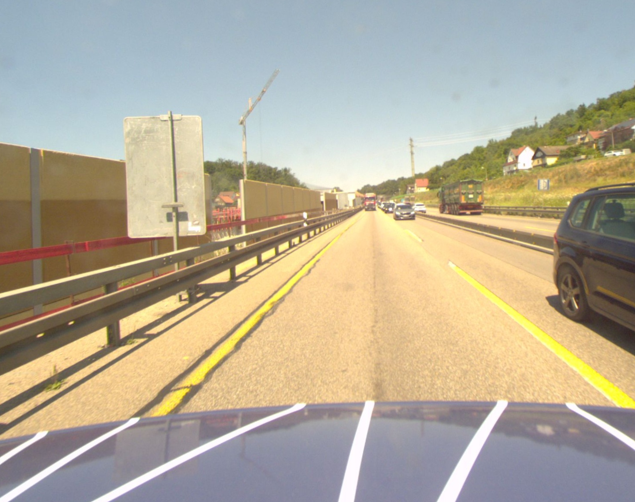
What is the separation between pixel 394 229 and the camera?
22.8m

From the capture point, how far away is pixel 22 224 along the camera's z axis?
32.3 ft

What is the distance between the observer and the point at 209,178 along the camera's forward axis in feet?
64.6

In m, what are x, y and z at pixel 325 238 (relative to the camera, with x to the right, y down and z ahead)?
(0.58, -0.63, 18.84)

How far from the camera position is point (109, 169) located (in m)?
12.7

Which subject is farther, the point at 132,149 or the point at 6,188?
the point at 6,188

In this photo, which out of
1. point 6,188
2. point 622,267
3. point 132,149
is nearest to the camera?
point 622,267

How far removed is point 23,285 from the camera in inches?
392

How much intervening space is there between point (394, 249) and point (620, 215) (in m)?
10.1

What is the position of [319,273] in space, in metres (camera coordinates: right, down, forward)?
(0.14, 0.52, 9.75)

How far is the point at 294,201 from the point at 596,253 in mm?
35673

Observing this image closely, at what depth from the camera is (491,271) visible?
28.2 feet

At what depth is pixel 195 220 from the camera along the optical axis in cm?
693

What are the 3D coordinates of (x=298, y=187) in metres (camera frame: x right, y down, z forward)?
(-1.63, -6.73, 41.26)

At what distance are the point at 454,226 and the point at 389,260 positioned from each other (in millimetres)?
12753

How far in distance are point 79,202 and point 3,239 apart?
2.36m

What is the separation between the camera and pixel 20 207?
9.83 meters

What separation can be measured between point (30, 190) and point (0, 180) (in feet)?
2.51

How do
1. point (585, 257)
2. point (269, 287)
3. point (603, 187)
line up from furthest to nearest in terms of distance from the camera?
point (603, 187) > point (269, 287) > point (585, 257)

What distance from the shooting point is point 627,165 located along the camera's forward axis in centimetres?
5798

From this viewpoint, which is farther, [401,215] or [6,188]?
[401,215]

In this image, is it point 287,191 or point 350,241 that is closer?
point 350,241

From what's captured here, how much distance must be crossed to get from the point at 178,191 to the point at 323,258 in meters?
6.12
